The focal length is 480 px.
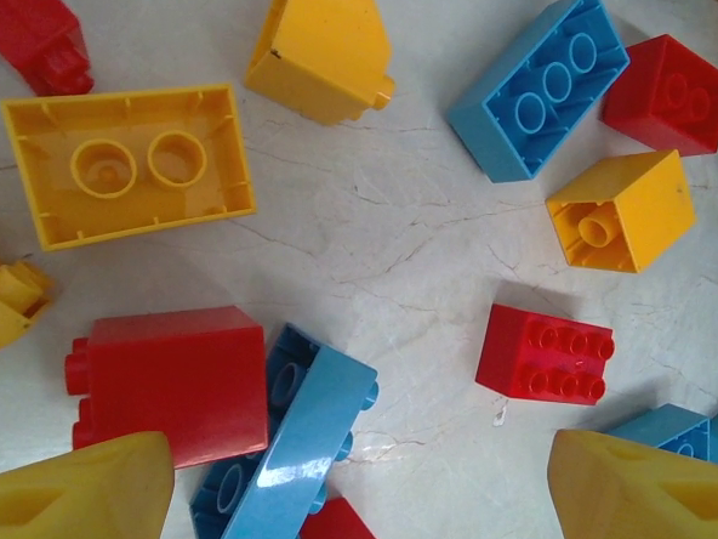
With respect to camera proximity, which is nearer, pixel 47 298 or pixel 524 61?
pixel 47 298

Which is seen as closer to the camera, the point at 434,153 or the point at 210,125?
the point at 210,125

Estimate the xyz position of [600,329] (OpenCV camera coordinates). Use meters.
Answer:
(0.095, 0.024, 0.186)

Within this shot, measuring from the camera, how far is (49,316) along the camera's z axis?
12.2 cm

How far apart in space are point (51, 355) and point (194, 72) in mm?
85

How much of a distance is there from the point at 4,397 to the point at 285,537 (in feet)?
0.264

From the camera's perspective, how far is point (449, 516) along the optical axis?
0.187 meters

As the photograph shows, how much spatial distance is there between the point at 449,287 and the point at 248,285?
7.4 cm

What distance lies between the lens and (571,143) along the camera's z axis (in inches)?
7.70

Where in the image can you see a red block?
(175, 379)

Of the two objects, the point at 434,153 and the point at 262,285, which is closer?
the point at 262,285

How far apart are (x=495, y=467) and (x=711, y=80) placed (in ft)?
0.600

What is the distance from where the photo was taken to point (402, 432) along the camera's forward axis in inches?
6.81

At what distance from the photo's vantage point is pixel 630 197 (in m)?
0.167

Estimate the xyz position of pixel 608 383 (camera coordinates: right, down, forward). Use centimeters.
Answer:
(11.6, 5.3, 22.0)

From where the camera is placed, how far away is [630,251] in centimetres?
17.1

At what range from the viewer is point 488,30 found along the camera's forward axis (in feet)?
0.566

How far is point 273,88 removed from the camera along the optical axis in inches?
5.16
